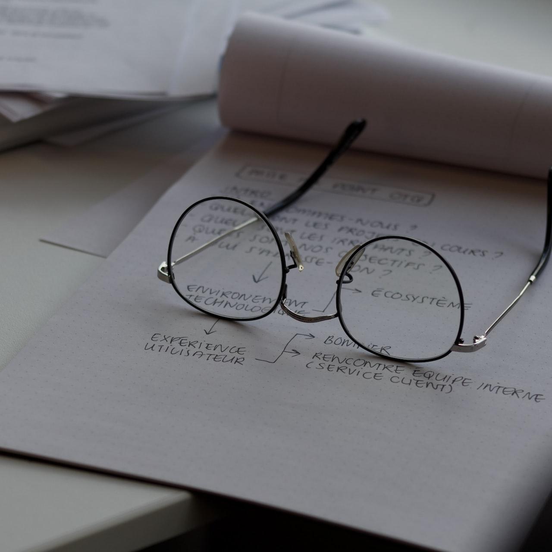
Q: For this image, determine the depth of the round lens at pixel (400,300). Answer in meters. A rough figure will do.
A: 0.35 m
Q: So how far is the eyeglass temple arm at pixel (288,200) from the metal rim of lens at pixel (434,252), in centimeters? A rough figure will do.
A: 9 cm
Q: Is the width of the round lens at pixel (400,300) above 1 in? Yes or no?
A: Yes
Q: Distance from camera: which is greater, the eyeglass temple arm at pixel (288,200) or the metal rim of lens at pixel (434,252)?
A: The eyeglass temple arm
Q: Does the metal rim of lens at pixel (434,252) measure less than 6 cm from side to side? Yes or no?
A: Yes
